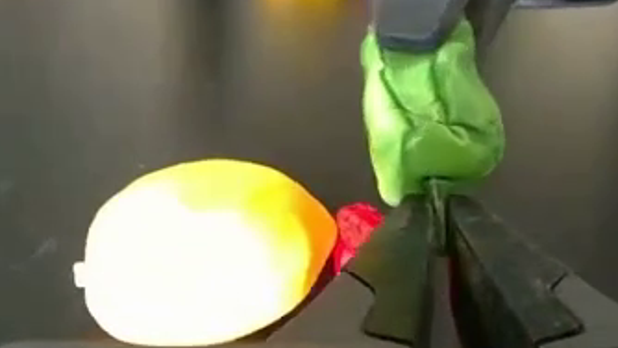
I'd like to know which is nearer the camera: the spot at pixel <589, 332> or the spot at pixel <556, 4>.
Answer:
the spot at pixel <589, 332>
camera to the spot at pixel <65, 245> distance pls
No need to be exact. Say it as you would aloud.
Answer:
nine inches
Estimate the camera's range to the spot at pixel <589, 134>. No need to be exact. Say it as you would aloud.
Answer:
twelve inches
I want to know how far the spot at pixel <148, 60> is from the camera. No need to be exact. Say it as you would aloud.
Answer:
twelve inches
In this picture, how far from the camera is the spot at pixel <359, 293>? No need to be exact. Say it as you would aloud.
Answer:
three inches
